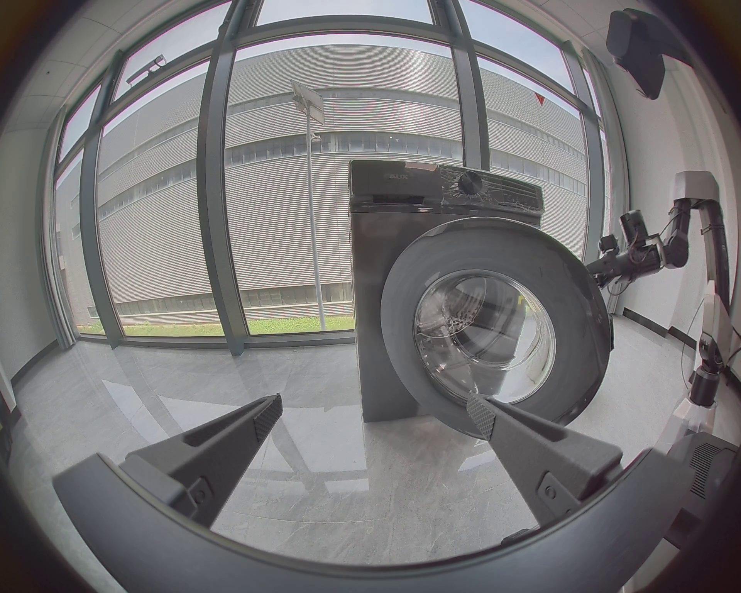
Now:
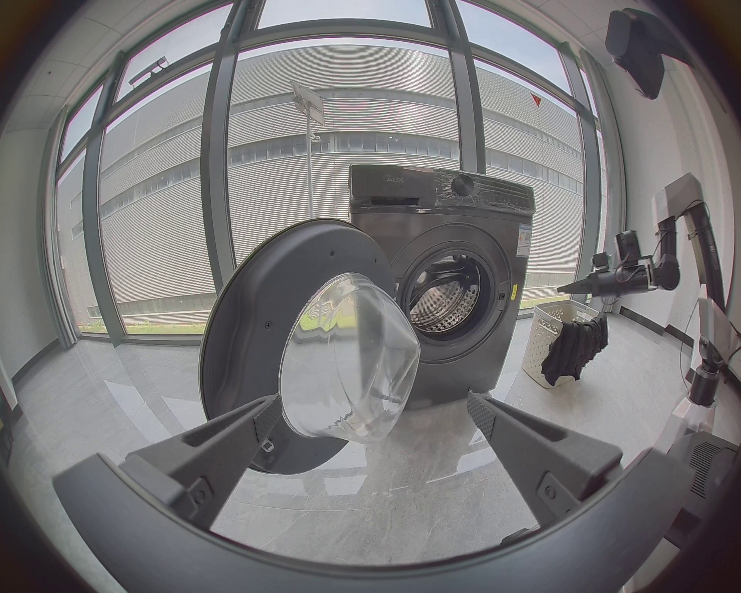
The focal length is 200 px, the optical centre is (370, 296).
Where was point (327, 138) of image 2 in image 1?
[327, 138]
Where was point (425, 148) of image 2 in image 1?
[428, 147]
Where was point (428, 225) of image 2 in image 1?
[432, 225]
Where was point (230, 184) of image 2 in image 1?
[229, 184]
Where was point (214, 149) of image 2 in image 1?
[211, 148]
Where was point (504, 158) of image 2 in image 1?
[505, 158]
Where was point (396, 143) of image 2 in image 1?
[398, 142]
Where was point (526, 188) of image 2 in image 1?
[535, 187]
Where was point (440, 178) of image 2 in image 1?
[446, 175]
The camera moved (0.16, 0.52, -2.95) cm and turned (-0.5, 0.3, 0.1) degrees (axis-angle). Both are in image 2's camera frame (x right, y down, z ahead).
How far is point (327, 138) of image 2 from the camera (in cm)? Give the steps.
Match in image 1: (327, 138)
Lens distortion: too large to triangulate
Depth ≈ 90.4 cm
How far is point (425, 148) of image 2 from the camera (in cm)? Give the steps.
Match in image 1: (428, 147)
Lens distortion: too large to triangulate
Depth ≈ 97.5 cm
